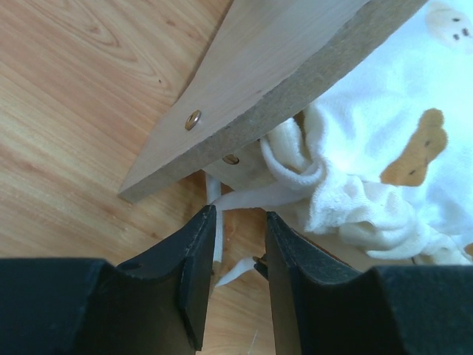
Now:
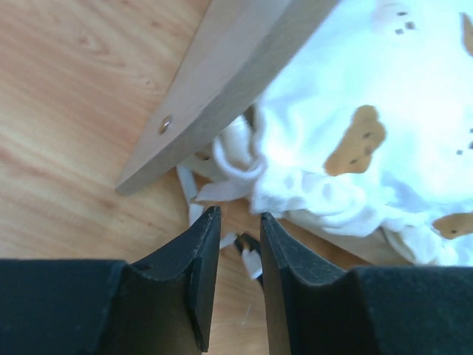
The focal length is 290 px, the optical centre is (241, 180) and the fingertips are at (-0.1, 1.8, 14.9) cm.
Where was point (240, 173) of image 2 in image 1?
[294, 176]
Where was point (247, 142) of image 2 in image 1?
[297, 142]
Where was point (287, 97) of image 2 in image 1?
[346, 94]
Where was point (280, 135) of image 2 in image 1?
[340, 137]
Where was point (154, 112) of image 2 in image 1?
[164, 113]
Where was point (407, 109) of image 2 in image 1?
[469, 117]
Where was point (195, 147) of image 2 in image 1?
[240, 143]
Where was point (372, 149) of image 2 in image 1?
[429, 160]
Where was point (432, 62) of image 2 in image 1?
out of view
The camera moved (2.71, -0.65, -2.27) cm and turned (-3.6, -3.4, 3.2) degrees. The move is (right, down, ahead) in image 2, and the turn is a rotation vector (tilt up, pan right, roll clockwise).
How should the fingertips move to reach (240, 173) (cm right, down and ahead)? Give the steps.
Match in image 1: (294, 176)
Lens distortion: small
With the camera's turn undone = (294, 176) rotated by (3.6, 3.4, -3.2) degrees = (311, 154)
Parallax in x = 311 − 240 = 71 px
Pixels from centre = 311 − 241 = 70 px
Depth = (focal length × move right − pixels from centre × move ahead) / parallax = (290 × 2.71 − 70 × (-2.27)) / 71 = (785.9 − (-158.9)) / 71 = 944.8 / 71 = 13.3 cm
Right of the camera = (x − centre x) × depth / focal length = (240 − 241) × 13.3 / 290 = 0.0 cm
Down from the camera = (y − centre y) × depth / focal length = (173 − 180) × 13.3 / 290 = -0.3 cm
Offset = (right, down, depth) − fingertips = (0.0, -0.3, 13.3) − (-0.1, 1.8, 14.9) = (0.1, -2.1, -1.6) cm
Between the fingers? no
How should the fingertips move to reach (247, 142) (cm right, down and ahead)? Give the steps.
Match in image 1: (297, 142)
Lens distortion: small
With the camera's turn undone = (297, 142) rotated by (3.6, 3.4, -3.2) degrees = (313, 119)
Parallax in x = 313 − 247 = 66 px
Pixels from centre = 313 − 241 = 72 px
Depth = (focal length × move right − pixels from centre × move ahead) / parallax = (290 × 2.71 − 72 × (-2.27)) / 66 = (785.9 − (-163.44)) / 66 = 949.34 / 66 = 14.4 cm
Right of the camera = (x − centre x) × depth / focal length = (247 − 241) × 14.4 / 290 = 0.3 cm
Down from the camera = (y − centre y) × depth / focal length = (142 − 180) × 14.4 / 290 = -1.9 cm
Offset = (right, down, depth) − fingertips = (0.3, -1.9, 14.4) − (-0.1, 1.8, 14.9) = (0.4, -3.7, -0.5) cm
Between the fingers? no
